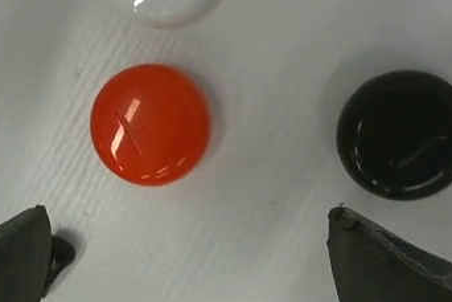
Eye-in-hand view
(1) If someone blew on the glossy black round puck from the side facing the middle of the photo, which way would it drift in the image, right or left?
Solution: right
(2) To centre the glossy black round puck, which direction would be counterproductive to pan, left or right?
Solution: left
